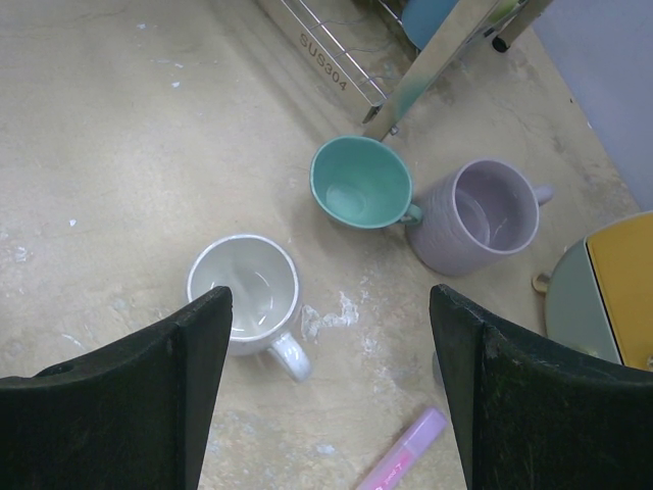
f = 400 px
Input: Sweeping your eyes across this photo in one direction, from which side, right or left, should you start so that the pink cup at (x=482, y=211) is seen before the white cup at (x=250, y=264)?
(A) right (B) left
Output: (A) right
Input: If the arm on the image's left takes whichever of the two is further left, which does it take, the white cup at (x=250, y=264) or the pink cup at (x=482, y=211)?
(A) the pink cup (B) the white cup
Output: (B) the white cup
